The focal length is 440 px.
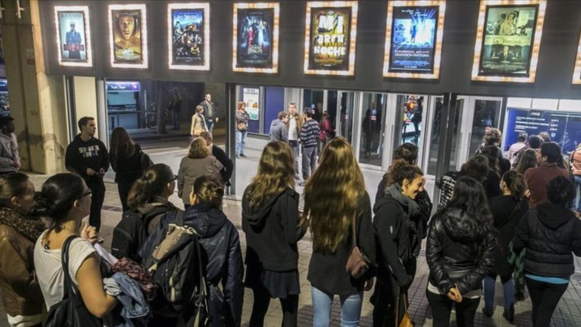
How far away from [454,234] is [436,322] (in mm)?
822

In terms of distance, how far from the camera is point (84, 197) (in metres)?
2.63

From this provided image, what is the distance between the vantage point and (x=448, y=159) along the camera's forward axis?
724 cm

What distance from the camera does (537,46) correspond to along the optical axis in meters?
6.39

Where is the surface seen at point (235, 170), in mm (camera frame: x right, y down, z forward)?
(-1219, 160, 9617)

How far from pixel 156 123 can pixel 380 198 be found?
1914 cm

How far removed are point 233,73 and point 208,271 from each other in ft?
19.9

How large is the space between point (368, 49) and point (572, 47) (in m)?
2.97

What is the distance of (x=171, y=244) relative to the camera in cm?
282

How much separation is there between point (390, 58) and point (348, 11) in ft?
3.64

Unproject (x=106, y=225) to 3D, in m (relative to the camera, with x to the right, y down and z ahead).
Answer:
(-3.10, 1.04, 7.37)

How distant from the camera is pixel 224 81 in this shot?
28.4 ft

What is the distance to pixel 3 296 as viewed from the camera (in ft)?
9.37

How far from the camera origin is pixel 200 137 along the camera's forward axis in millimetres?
6012

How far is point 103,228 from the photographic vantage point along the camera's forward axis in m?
7.18

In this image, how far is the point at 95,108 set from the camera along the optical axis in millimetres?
11094

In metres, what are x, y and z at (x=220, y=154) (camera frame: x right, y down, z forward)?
(-1.05, -0.13, 6.55)

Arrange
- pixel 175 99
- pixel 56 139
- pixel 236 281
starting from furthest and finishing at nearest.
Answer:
pixel 175 99 → pixel 56 139 → pixel 236 281

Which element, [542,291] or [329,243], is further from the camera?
[542,291]

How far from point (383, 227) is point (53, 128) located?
984cm

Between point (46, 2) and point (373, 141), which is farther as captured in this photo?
point (373, 141)

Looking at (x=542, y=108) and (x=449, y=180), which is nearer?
(x=449, y=180)

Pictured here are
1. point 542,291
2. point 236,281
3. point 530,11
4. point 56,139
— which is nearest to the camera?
point 236,281
